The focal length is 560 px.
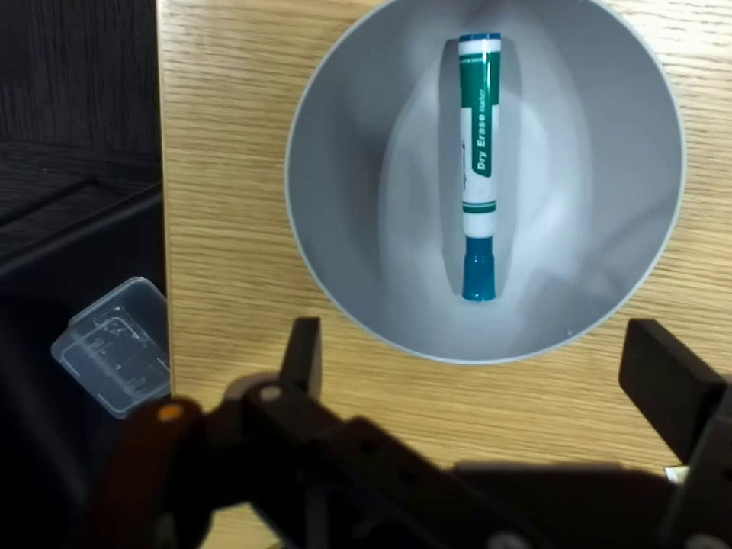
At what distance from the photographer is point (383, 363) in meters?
0.348

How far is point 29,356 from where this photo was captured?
65.2 centimetres

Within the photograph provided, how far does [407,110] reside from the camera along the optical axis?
29.6cm

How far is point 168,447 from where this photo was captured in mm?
97

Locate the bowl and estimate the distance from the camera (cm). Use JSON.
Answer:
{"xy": [346, 191], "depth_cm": 29.0}

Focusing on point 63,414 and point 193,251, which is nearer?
point 193,251

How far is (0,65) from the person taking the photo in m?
1.032

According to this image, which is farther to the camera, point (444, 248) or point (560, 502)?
point (444, 248)

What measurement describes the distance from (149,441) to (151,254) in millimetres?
554

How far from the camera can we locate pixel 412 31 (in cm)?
25.7

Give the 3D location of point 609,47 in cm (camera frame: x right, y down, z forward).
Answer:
(10.2, -9.5, 23.5)

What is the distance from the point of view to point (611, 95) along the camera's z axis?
0.257 metres

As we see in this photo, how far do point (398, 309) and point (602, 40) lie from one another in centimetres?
15.4

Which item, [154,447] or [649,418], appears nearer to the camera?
[154,447]

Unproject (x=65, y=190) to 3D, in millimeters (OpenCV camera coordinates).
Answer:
(-519, -146, 968)

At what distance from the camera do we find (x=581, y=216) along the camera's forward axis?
292mm

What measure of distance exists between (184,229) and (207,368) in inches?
3.61

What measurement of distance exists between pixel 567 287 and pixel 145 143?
0.963m

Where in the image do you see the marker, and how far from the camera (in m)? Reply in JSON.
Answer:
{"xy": [481, 151], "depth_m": 0.269}
